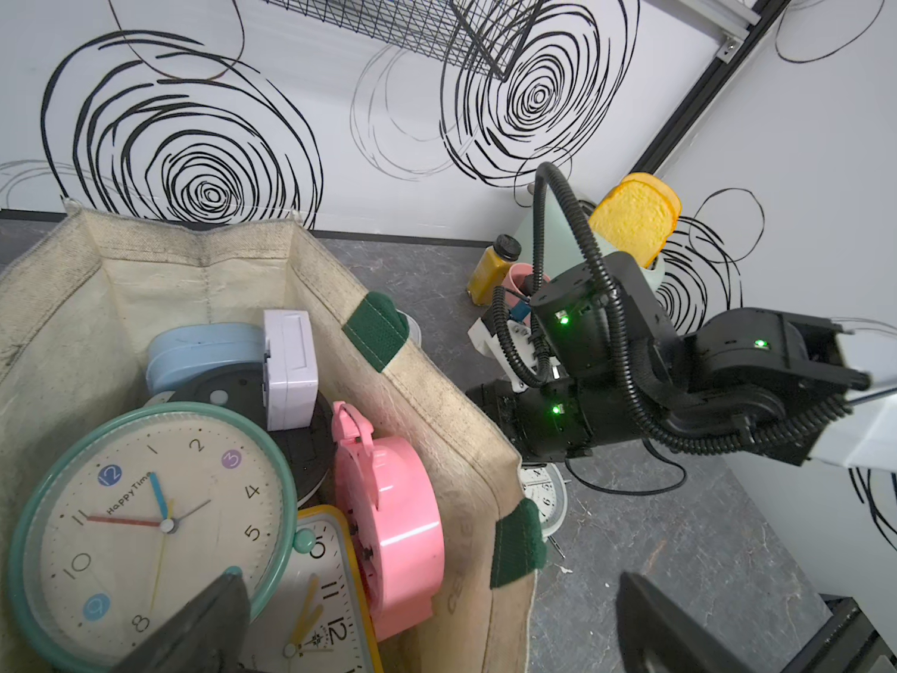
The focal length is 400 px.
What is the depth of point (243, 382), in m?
0.302
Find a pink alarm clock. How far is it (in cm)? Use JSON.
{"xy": [386, 497], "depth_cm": 21.8}
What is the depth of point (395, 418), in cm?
27.7
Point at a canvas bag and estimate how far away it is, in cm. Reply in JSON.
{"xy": [37, 368], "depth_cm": 19.2}
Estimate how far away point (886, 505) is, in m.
0.558
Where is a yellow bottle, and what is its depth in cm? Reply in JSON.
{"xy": [501, 254], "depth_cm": 59.9}
